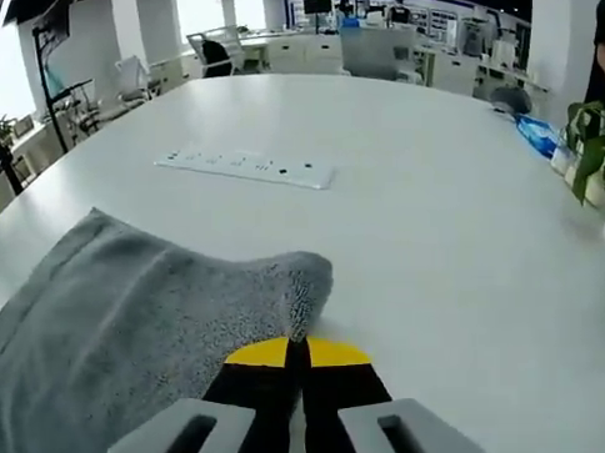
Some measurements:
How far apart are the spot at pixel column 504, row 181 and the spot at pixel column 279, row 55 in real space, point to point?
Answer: Roughly 262.9 cm.
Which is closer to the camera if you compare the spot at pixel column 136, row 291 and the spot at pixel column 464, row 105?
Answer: The spot at pixel column 136, row 291 is nearer.
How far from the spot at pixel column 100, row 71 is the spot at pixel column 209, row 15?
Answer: Estimated: 260.7 cm.
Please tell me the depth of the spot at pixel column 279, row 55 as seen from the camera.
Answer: Approximately 227.1 cm.
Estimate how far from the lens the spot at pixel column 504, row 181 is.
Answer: I'd estimate 30.0 cm.
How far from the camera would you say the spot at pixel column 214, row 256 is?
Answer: Depth: 23.1 cm.
